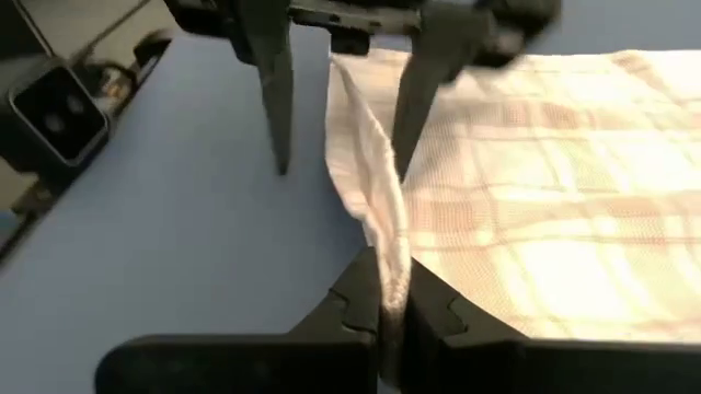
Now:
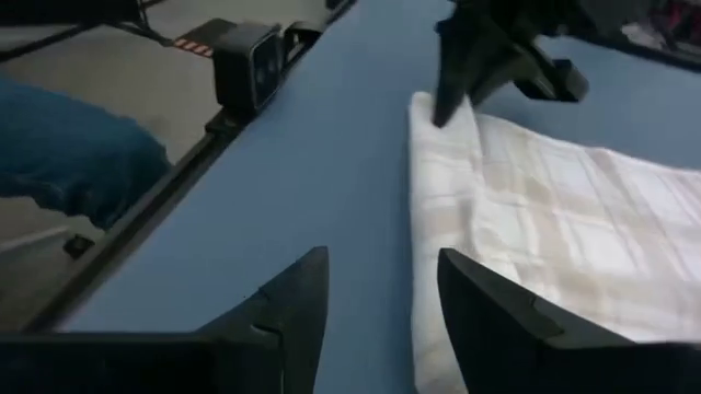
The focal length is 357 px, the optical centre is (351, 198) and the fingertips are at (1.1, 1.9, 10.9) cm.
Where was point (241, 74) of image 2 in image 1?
[14, 129]
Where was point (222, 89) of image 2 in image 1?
[8, 151]
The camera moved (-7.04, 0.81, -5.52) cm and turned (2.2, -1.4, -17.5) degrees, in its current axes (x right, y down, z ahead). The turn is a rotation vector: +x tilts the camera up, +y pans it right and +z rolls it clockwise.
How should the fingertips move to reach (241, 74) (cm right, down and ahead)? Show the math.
Match in image 1: (14, 129)
Lens distortion: small
With the camera's turn undone = (14, 129) rotated by (-2.2, 1.4, 17.5) degrees = (67, 51)
Parallax in x = 67 - 241 = -174 px
Pixels from centre = 67 - 351 = -284 px
Depth = (focal length * move right - pixels from centre * move ahead) / parallax = (357 * (-7.04) - (-284) * (-5.52)) / (-174) = (-2513.28 - 1567.68) / (-174) = -4080.96 / (-174) = 23.5 cm
Right of the camera = (x - centre x) * depth / focal length = (241 - 351) * 23.5 / 357 = -7.2 cm
Down from the camera = (y - centre y) * depth / focal length = (74 - 198) * 23.5 / 357 = -8.2 cm
From the fingertips = (right, down, depth) - fingertips = (-7.2, -8.2, 23.5) - (1.1, 1.9, 10.9) = (-8.3, -10.1, 12.6) cm
Between the fingers? no
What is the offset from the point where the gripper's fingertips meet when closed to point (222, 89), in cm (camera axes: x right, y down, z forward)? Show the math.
Match in image 1: (8, 151)
Lens distortion: small
With the camera's turn undone = (8, 151) rotated by (-2.2, 1.4, 17.5) degrees = (54, 69)
Parallax in x = 54 - 222 = -168 px
Pixels from centre = 54 - 351 = -297 px
Depth = (focal length * move right - pixels from centre * move ahead) / parallax = (357 * (-7.04) - (-297) * (-5.52)) / (-168) = (-2513.28 - 1639.44) / (-168) = -4152.72 / (-168) = 24.7 cm
Right of the camera = (x - centre x) * depth / focal length = (222 - 351) * 24.7 / 357 = -8.9 cm
Down from the camera = (y - centre y) * depth / focal length = (89 - 198) * 24.7 / 357 = -7.5 cm
From the fingertips = (right, down, depth) - fingertips = (-8.9, -7.5, 24.7) - (1.1, 1.9, 10.9) = (-10.0, -9.4, 13.8) cm
Between the fingers? no
